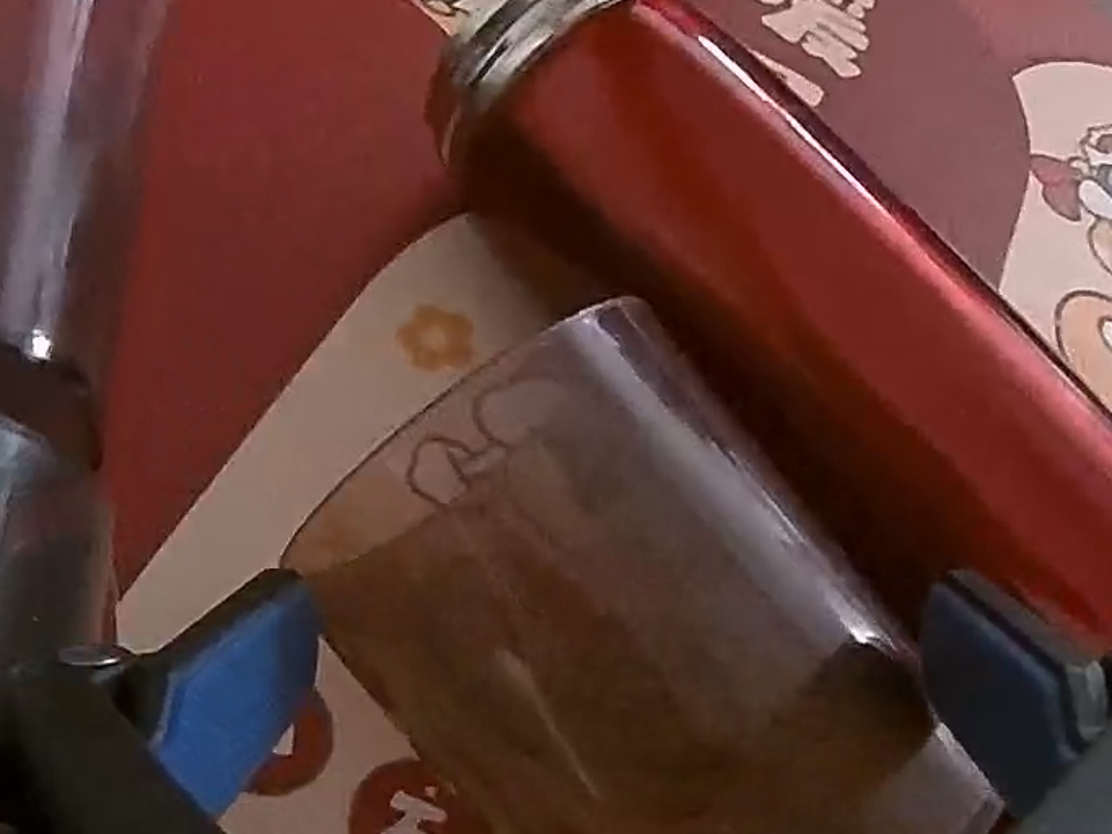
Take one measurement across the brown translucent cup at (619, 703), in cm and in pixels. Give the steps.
Actual size ~ 5.1 cm
Edges: (477, 818), (827, 536)
Size in pixels = sqrt((827 - 477)**2 + (818 - 536)**2) = 449 px
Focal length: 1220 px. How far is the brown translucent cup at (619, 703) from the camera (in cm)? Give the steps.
Depth = focal length * actual size / size in pixels = 1220 * 5.1 / 449 = 13.9 cm
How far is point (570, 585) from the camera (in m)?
0.128
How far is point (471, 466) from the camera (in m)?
0.131
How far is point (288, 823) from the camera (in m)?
0.172
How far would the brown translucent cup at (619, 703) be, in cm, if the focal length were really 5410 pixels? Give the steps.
Depth = focal length * actual size / size in pixels = 5410 * 5.1 / 449 = 61.4 cm
